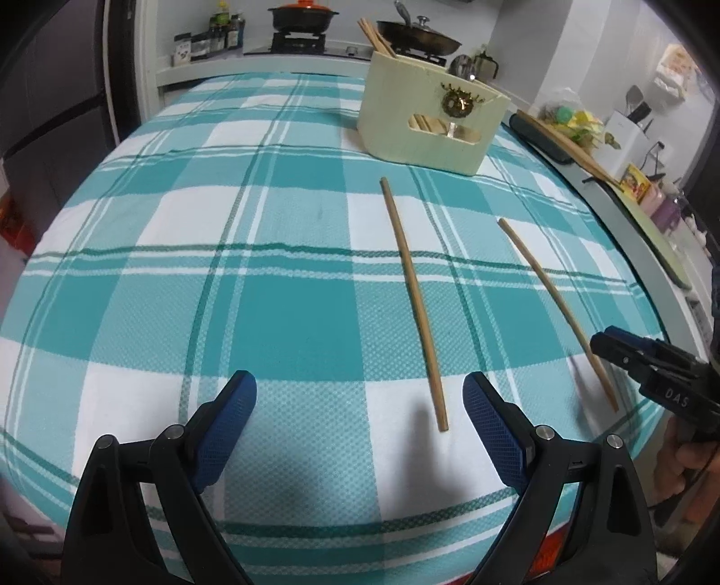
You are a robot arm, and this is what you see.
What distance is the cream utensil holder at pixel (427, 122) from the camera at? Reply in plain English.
By my estimate, the cream utensil holder at pixel (427, 122) is 23.2 centimeters from the camera.
